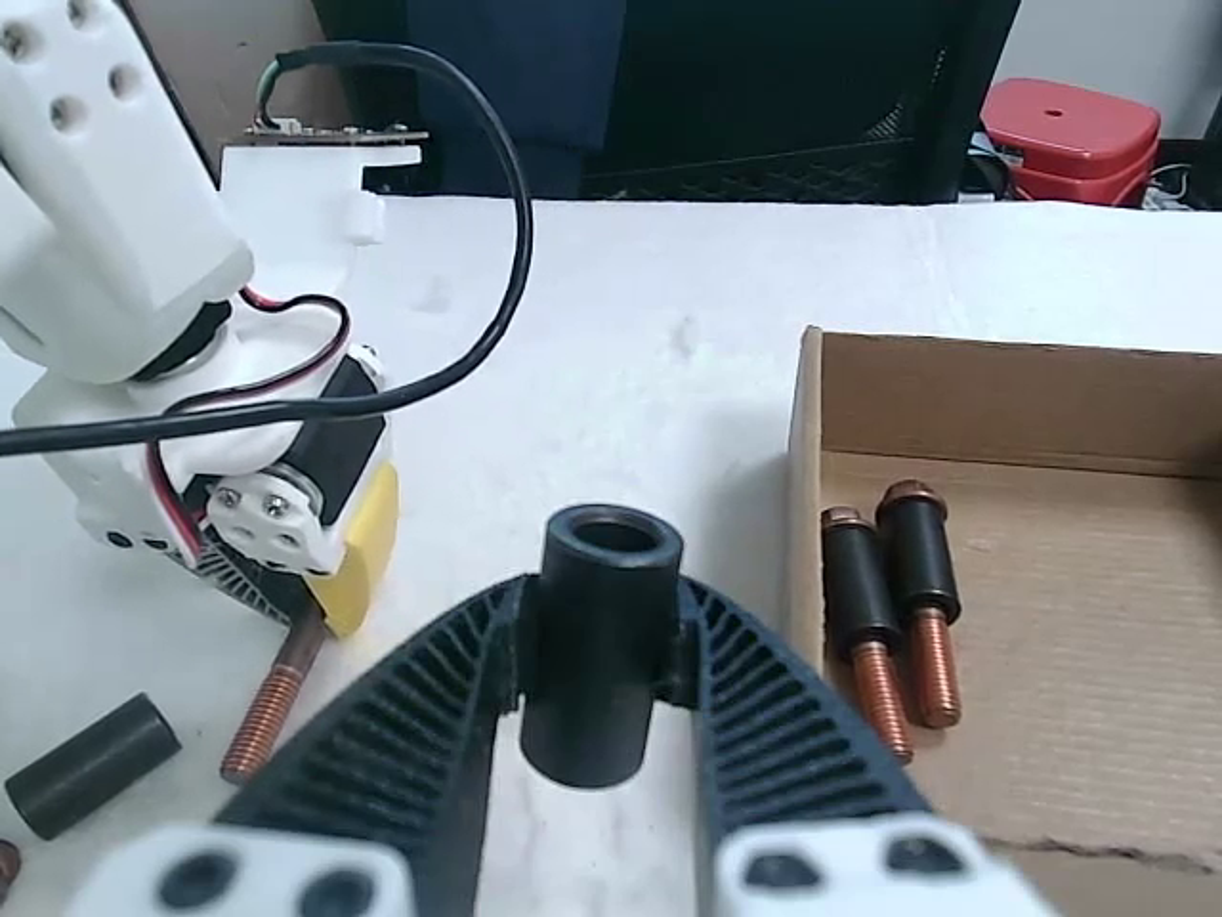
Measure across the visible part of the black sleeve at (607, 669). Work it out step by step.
Physical span ≈ 4.5 cm
Opposite edges: (607, 505), (607, 788)
Apparent span = 788 − 505 = 283 px
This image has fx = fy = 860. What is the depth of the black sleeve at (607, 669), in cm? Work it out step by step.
Depth = focal length × physical span ÷ apparent span = 860 × 4.5 ÷ 283 = 13.7 cm
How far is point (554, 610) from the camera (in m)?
0.127
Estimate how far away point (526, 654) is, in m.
0.128
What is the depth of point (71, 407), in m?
0.176
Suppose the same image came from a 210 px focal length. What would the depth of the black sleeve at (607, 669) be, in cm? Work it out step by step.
Depth = focal length × physical span ÷ apparent span = 210 × 4.5 ÷ 283 = 3.3 cm
